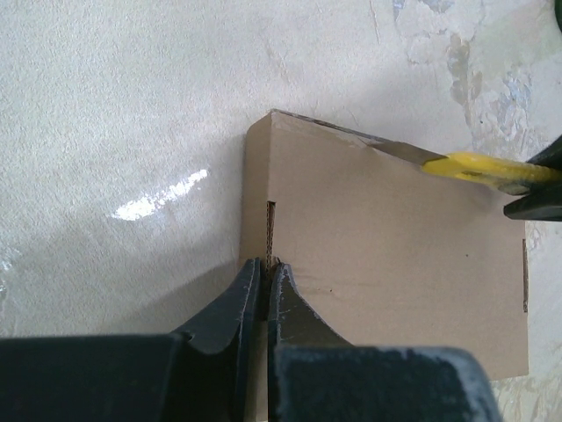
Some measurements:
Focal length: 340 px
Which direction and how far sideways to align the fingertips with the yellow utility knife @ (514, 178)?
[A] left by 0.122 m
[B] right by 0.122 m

B

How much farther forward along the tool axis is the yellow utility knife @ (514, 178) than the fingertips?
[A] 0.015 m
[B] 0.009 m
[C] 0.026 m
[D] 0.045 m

D

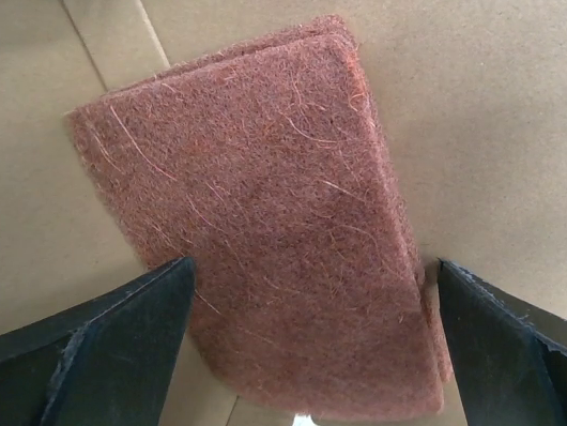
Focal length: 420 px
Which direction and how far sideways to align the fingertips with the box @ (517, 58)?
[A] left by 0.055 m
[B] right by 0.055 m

B

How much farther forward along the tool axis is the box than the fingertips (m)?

0.017 m.

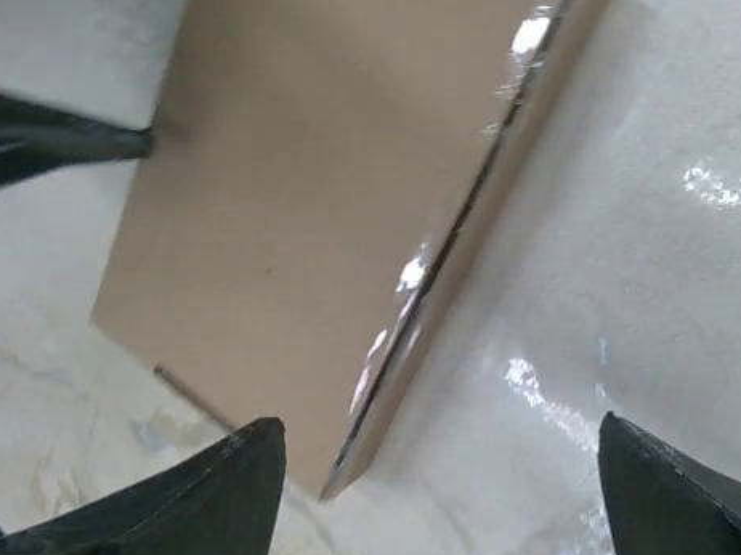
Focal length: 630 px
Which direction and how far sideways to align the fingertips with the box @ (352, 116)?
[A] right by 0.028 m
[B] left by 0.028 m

B

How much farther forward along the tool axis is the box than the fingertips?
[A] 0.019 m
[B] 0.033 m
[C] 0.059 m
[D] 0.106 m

D

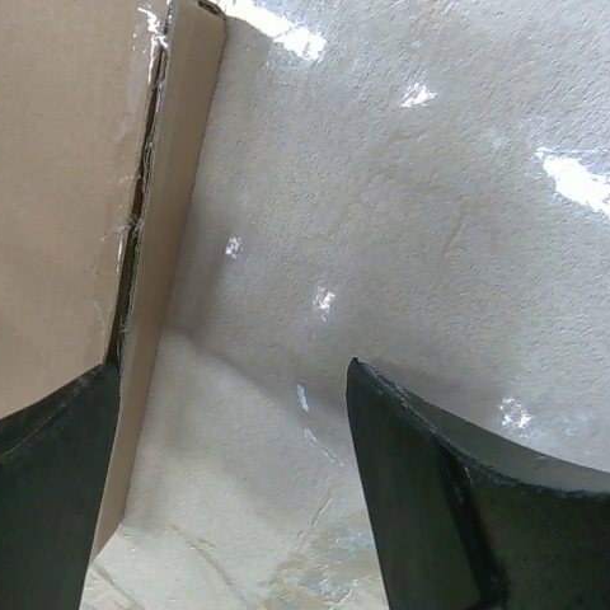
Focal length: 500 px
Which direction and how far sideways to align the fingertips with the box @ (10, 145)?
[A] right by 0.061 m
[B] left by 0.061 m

B

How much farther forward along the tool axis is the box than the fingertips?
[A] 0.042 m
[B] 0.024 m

A

